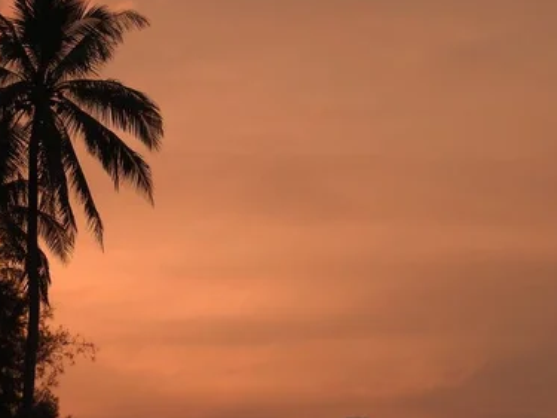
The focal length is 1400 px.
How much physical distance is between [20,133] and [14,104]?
0.98 metres

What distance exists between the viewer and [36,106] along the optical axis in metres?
43.5

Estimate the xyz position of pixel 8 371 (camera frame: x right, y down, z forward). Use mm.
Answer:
(-9938, 5950, 51306)

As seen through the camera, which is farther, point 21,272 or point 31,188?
point 21,272

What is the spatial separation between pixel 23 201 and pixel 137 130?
182 inches

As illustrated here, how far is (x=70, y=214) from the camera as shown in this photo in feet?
143

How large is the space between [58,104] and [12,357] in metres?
10.0

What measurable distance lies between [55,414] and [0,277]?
376 inches

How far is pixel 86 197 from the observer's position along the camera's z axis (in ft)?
144

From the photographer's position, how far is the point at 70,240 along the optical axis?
46272mm

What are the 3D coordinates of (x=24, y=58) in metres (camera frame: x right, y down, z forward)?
(-8.03, -4.74, 44.14)

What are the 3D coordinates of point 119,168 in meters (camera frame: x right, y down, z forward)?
(-5.01, -1.26, 44.03)

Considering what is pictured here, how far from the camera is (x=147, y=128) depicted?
4439cm

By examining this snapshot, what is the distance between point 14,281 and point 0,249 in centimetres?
150

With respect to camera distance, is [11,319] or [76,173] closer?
[76,173]

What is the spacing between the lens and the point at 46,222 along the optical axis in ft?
152

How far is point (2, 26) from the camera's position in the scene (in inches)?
1749

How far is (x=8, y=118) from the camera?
43.4m

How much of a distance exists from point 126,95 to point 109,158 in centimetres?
208

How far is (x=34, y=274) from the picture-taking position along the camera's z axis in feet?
140
